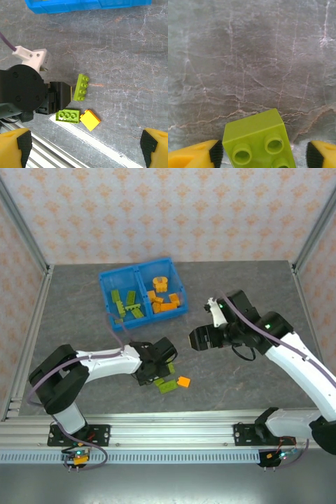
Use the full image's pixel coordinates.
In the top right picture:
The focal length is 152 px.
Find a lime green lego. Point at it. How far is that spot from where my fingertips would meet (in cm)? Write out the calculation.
Where the fingertips would meet: pixel (264, 147), depth ≈ 9.4 cm
Lime green lego: pixel (256, 133), depth ≈ 7.3 cm
Forward = object depth − fingertip depth = 7.3 − 9.4 = -2.1 cm
Right of the fingertips ≈ -0.4 cm
Down from the fingertips ≈ -1.4 cm
Straight-line distance = √(forward² + right² + down²) = √((-2.1)² + (-0.4)² + (-1.4)²) = 2.6 cm
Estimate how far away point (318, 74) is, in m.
0.09
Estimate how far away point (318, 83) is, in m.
0.09
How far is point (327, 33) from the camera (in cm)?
8.2
